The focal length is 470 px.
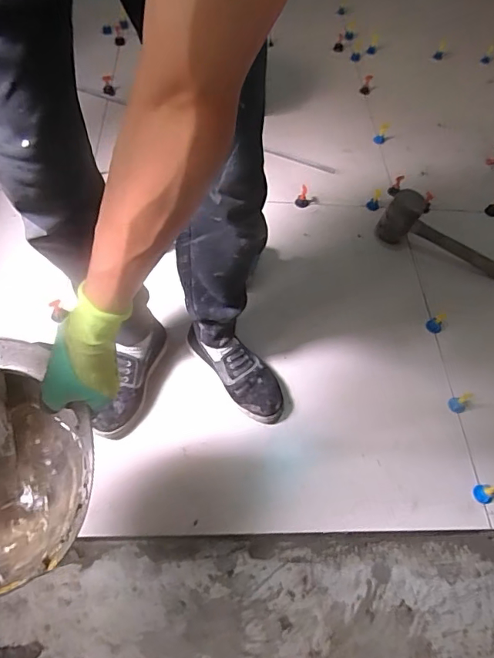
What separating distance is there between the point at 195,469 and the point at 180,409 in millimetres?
113

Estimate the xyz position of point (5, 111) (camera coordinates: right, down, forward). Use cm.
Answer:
(-24.6, -22.1, 48.1)

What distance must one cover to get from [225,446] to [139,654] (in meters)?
0.336

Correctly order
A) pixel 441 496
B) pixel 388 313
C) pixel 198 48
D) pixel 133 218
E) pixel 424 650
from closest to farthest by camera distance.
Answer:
pixel 198 48
pixel 133 218
pixel 424 650
pixel 441 496
pixel 388 313

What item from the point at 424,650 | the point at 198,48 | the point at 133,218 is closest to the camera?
the point at 198,48

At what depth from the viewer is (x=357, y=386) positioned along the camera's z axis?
897 millimetres

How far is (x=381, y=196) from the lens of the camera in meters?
1.173

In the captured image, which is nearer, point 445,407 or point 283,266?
point 445,407

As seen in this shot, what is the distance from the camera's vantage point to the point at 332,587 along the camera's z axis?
73.8 centimetres

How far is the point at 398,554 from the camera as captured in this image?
77.1cm

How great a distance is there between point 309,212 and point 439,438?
606 millimetres

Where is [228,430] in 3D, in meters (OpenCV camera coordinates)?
(-0.034, 0.187, 0.853)

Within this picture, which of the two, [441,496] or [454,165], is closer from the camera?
[441,496]

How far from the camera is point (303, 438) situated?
84.5 cm

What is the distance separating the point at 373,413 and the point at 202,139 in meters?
0.681

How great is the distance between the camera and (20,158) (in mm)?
512

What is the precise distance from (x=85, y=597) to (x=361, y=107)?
1406 mm

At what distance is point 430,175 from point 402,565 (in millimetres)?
960

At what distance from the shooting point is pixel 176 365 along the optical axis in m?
0.889

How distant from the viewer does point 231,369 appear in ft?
2.749

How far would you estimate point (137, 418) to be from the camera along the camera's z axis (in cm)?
83.2

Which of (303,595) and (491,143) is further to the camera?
(491,143)

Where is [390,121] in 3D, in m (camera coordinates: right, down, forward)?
(0.412, -0.596, 1.356)
